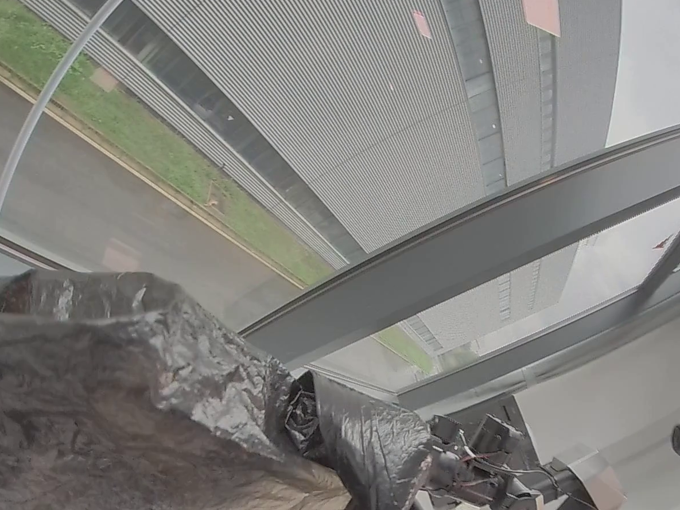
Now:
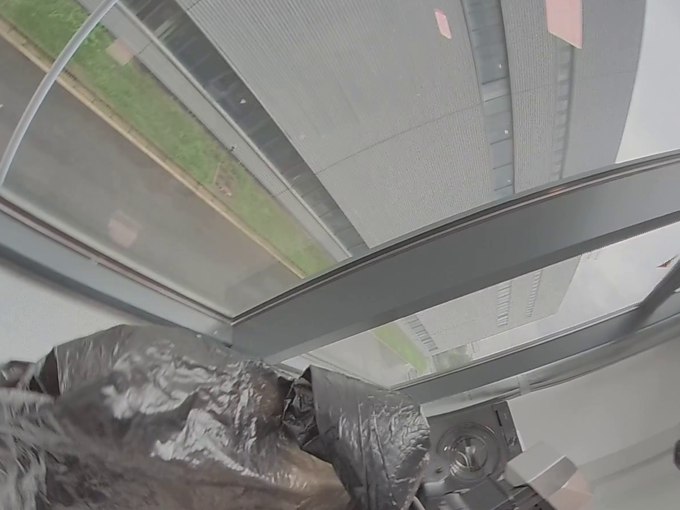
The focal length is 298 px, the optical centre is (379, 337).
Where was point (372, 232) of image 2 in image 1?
[368, 237]
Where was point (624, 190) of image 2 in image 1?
[614, 175]
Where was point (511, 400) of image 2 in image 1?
[518, 394]
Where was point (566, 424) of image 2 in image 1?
[576, 413]
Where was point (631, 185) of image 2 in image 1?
[621, 169]
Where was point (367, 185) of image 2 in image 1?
[358, 191]
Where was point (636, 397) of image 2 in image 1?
[644, 379]
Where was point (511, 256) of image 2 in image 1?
[507, 250]
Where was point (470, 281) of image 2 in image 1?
[469, 278]
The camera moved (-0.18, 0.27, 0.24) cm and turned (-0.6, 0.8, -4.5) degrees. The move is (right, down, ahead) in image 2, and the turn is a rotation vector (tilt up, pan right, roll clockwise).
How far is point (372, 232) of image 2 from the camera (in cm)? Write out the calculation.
Same point in image 1: (368, 237)
Lens distortion: small
Without the rotation = (368, 237) rotated by (0.6, -0.8, 4.5) degrees = (372, 233)
Shift in y = 233 - 232 = 1 px, too small to triangulate
Estimated depth ~ 68.1 cm
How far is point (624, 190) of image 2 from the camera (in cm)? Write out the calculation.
Same point in image 1: (614, 175)
Lens distortion: too large to triangulate
Estimated depth ~ 55.6 cm
